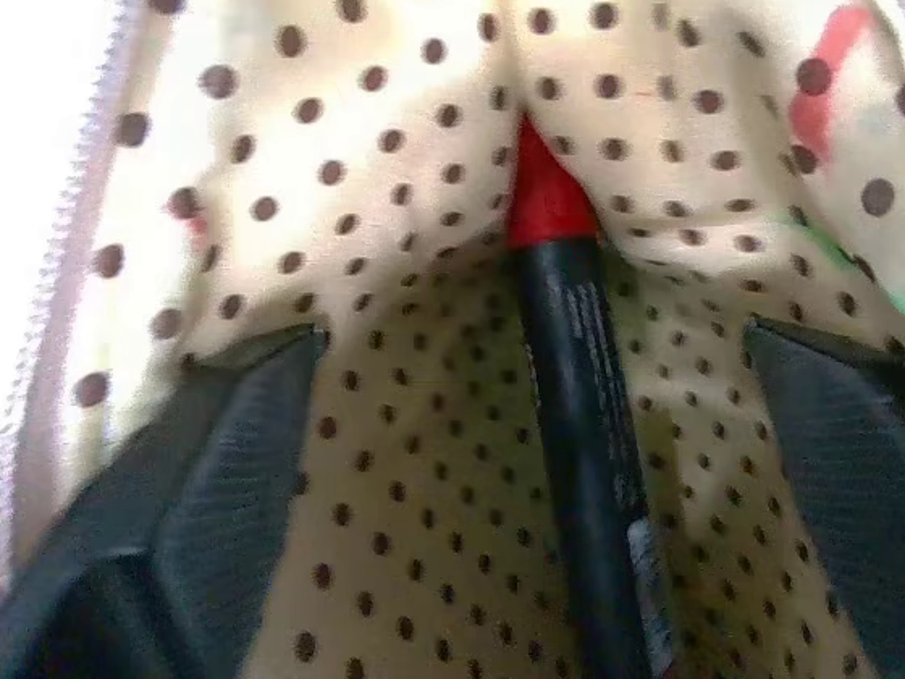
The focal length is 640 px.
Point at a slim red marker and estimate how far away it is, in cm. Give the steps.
Position in the image: (569, 390)
Endpoints: (538, 409), (626, 394)
Apparent size = √((626 − 538)² + (409 − 394)²) = 89 px
True size ≈ 1.7 cm
Depth = focal length × true size ÷ apparent size = 640 × 1.7 ÷ 89 = 12.2 cm
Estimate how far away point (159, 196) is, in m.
0.07
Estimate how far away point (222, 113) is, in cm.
7.4
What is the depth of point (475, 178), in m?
0.11
